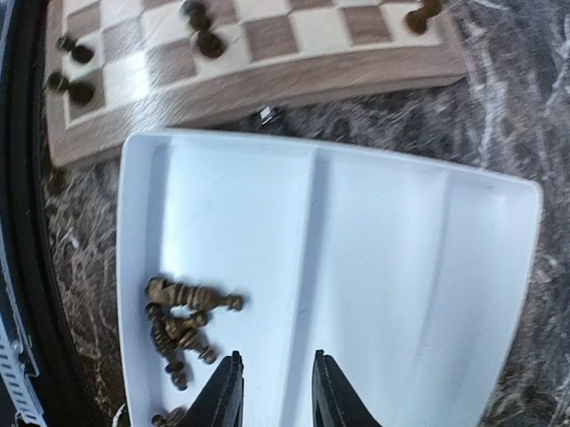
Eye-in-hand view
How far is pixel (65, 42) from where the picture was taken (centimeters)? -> 13.2 centimeters.
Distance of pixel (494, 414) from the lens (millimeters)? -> 207 millimeters.
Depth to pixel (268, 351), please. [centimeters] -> 19.3 centimeters.
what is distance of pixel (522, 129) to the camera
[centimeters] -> 18.9 centimeters.
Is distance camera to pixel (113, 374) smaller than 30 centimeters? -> Yes.
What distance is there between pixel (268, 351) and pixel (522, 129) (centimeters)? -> 26.5 centimeters.
